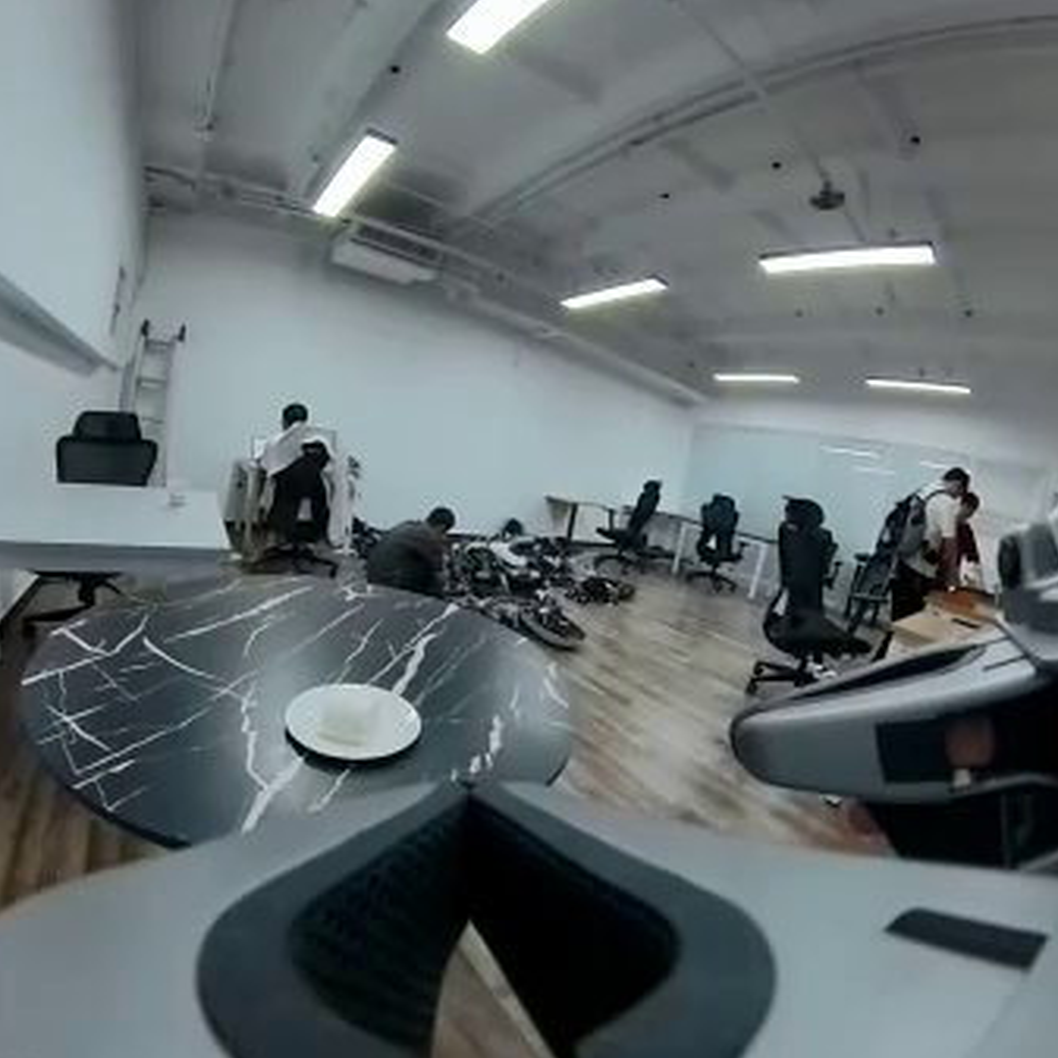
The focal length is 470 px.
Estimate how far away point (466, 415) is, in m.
5.439
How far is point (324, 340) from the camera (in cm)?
453.9
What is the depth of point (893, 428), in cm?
483.2
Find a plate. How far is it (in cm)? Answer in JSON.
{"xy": [315, 733], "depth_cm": 48.2}
